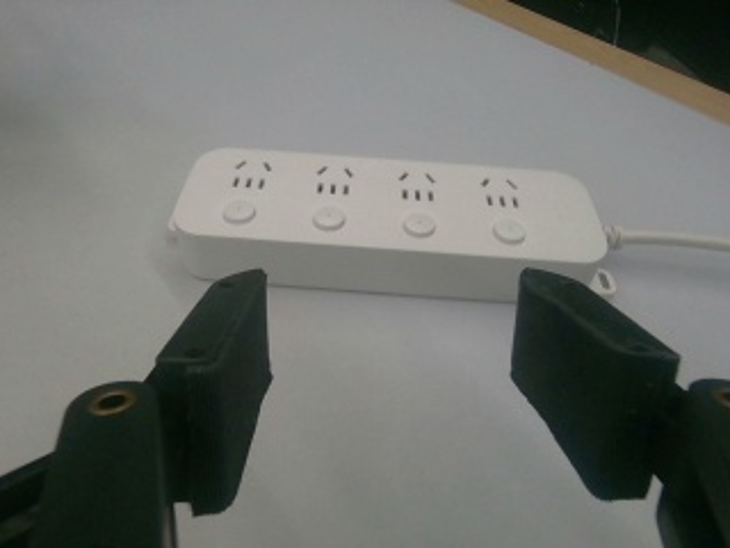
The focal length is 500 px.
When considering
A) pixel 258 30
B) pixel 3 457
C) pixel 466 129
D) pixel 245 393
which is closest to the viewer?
pixel 245 393

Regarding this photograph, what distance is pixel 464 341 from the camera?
0.230m

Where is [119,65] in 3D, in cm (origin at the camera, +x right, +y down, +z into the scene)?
(-19.2, -16.3, 37.6)

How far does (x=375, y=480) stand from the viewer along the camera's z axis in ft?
0.606

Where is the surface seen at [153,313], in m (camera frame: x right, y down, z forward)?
(-0.098, 0.018, 0.225)

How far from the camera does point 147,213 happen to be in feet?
0.882

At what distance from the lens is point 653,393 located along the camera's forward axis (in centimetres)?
7.4

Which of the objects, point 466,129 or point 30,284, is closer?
point 30,284

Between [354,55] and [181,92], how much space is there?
0.479 feet

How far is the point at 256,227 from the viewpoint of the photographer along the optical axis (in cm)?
22.3

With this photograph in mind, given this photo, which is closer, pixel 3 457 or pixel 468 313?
pixel 3 457

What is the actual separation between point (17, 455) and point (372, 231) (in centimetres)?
16.6

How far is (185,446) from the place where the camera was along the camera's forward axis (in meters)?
0.070

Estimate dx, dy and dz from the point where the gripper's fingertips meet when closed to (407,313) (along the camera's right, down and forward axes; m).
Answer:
(0.017, 0.013, 0.125)

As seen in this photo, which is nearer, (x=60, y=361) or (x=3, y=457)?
(x=3, y=457)

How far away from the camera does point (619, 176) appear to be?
321mm

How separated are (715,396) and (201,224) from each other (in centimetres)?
19.8

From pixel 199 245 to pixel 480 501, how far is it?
156mm

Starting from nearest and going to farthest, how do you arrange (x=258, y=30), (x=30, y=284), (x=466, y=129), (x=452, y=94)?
(x=30, y=284)
(x=466, y=129)
(x=452, y=94)
(x=258, y=30)

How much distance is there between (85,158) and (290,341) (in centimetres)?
18.8

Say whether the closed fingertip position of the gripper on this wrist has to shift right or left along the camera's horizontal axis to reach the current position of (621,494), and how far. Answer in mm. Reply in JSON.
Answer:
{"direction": "right", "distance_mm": 37}

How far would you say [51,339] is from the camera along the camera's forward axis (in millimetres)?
211

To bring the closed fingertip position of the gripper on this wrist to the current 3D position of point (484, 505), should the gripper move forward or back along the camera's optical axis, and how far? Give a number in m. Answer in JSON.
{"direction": "forward", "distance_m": 0.070}

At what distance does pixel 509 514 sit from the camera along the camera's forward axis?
182 mm

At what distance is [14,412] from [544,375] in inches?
7.82

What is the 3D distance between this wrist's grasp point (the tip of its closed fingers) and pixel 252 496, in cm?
10.7

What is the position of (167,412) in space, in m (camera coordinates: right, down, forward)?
(-0.028, 0.020, 0.069)
